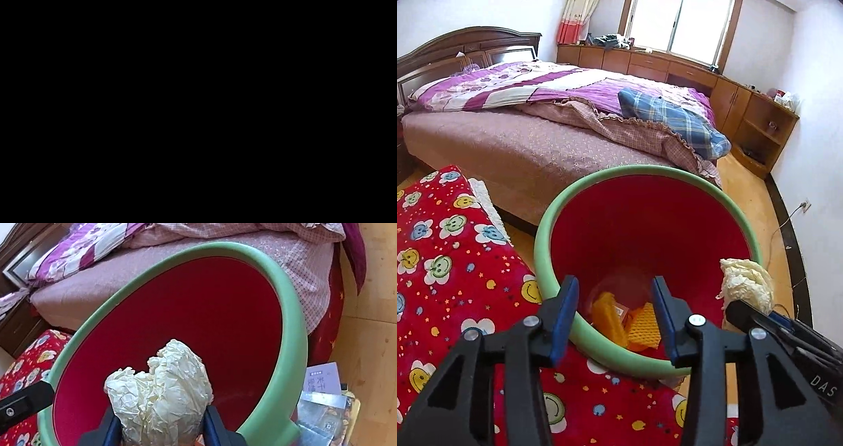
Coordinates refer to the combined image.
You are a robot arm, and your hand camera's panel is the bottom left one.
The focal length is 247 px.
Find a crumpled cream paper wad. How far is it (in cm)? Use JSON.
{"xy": [160, 398], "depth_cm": 10.2}
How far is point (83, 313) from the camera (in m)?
1.087
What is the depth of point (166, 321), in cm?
30.1
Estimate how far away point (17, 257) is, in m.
1.753
